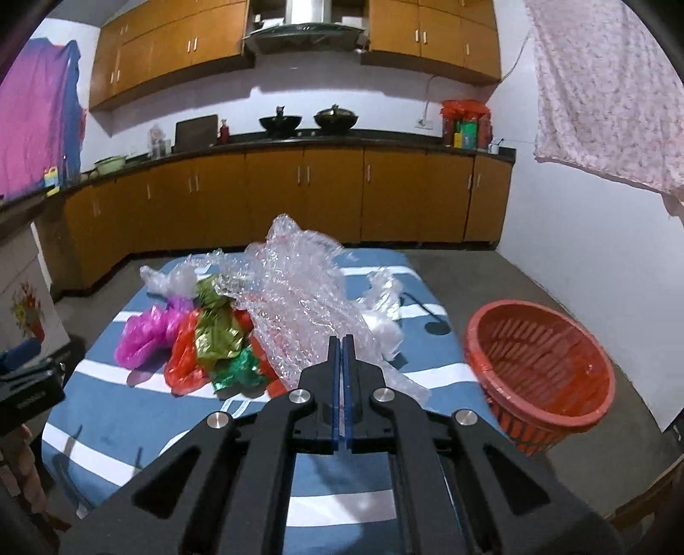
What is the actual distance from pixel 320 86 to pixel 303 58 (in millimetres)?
311

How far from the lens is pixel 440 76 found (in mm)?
1689

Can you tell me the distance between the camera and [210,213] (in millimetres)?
1613

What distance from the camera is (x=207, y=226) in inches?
65.09

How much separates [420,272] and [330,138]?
3.282 ft

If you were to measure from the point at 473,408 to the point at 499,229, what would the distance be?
203.4 cm

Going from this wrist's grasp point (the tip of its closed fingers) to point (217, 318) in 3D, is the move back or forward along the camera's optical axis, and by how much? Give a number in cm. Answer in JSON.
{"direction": "forward", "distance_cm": 12.1}

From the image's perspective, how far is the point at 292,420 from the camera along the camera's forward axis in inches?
2.65

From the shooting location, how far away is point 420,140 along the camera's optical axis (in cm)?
196.9

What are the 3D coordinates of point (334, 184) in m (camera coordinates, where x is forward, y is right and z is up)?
(1.607, -0.048, 0.596)

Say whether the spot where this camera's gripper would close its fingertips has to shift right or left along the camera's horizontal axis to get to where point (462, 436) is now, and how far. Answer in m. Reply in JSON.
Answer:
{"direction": "right", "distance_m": 0.031}

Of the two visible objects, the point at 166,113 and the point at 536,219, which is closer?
the point at 536,219

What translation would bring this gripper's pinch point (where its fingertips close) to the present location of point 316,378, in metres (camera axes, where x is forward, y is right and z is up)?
(-0.039, -0.010, 0.000)

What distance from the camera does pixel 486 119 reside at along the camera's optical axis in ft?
5.496

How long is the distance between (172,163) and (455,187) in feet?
6.494

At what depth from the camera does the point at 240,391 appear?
0.249m

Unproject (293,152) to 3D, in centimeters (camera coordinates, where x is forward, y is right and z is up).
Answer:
(148.5, -30.3, 77.9)

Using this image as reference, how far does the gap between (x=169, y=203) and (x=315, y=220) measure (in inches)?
42.36

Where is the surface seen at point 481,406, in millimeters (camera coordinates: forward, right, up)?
(223, 145, -134)

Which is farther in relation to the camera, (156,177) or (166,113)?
(166,113)

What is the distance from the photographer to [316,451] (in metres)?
0.065

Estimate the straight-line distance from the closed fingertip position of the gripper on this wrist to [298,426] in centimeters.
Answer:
6.3

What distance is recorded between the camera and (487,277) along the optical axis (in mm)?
1530

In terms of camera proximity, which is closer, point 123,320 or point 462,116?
point 123,320

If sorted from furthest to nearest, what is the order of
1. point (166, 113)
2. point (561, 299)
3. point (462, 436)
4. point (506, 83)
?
1. point (166, 113)
2. point (506, 83)
3. point (561, 299)
4. point (462, 436)

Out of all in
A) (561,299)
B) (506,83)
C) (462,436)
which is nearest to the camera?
(462,436)

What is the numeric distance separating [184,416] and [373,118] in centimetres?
225.6
